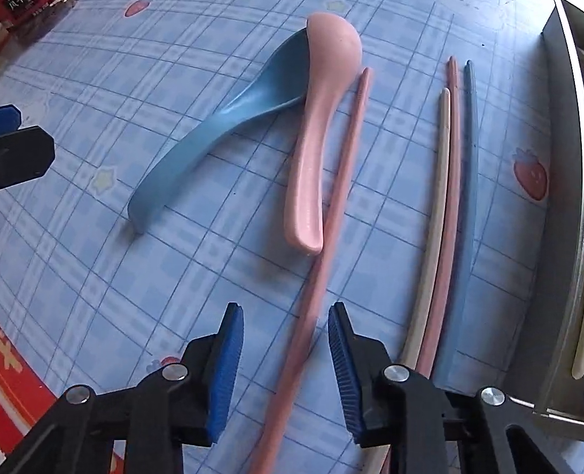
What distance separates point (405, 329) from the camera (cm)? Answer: 13.2 cm
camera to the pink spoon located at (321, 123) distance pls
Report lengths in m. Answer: 0.149 m
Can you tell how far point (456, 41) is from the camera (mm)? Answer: 170 mm
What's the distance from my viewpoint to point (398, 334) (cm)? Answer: 13.2 cm
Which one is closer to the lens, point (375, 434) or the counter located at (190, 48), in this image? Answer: Point (375, 434)
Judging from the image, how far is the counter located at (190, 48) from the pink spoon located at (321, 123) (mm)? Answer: 116 mm
